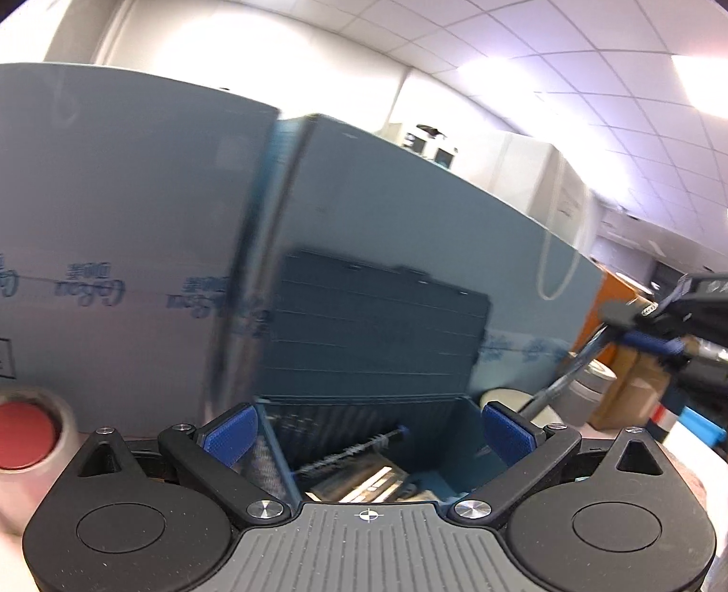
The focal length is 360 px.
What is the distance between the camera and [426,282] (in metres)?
0.276

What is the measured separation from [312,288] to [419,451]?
203 millimetres

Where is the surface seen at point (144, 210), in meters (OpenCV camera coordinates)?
(-0.137, -0.056, 0.187)

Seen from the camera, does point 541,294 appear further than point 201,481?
Yes

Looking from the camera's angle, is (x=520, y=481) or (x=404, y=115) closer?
(x=520, y=481)

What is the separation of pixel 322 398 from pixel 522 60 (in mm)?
3291

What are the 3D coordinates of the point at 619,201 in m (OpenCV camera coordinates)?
(4.096, -1.616, 4.499)

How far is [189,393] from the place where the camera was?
0.828 ft

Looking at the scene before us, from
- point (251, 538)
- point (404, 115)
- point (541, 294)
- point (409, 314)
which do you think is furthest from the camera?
point (404, 115)

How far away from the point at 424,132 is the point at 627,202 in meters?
3.585

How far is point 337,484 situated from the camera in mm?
248

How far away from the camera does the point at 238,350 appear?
0.233 meters

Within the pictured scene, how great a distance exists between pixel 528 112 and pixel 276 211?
4.260 metres

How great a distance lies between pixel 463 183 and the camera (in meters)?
0.259

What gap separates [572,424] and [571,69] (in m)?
2.947

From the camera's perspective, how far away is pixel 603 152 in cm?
324.4

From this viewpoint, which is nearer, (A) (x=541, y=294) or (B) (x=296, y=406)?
(B) (x=296, y=406)

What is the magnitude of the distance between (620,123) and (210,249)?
3719 millimetres

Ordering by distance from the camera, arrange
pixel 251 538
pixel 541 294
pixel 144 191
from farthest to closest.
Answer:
pixel 541 294 → pixel 144 191 → pixel 251 538

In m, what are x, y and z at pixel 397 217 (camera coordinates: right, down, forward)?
(0.024, -0.055, 0.245)

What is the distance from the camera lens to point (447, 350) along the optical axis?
304 mm

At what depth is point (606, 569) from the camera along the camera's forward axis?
34 mm

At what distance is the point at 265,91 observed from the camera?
10.065 feet
